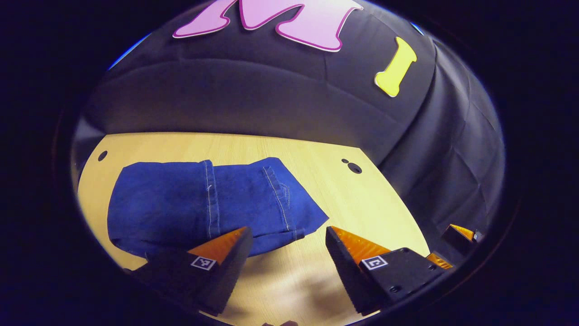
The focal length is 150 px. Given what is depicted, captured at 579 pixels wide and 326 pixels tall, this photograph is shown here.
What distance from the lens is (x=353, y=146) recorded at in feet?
1.733
